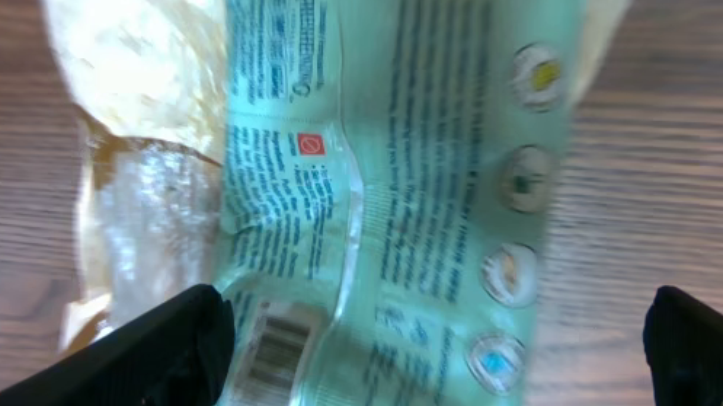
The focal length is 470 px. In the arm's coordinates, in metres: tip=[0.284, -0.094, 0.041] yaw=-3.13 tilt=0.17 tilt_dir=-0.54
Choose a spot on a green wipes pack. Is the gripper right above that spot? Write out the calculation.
Green wipes pack: pixel (406, 42)
Spot straight below the gripper: (419, 303)
Error right in the picture ~ -0.004 m
Error up in the picture ~ 0.052 m
Picture right, in the arm's axes = (cos(yaw), sin(yaw)) = (cos(-3.13), sin(-3.13)) = (-1.000, -0.012)
Picture up, in the arm's axes = (-sin(yaw), cos(yaw)) = (0.012, -1.000)
Move = error right * picture right + error up * picture up = -0.004 * (-1.000, -0.012) + 0.052 * (0.012, -1.000) = (0.005, -0.052) m
New position = tip + move = (0.284, -0.094) + (0.005, -0.052) = (0.289, -0.146) m
Length of the move = sqrt(0.005**2 + (-0.052)**2) = 0.052 m
Lined up (within 0.02 m)? 0.052 >= 0.02, so no
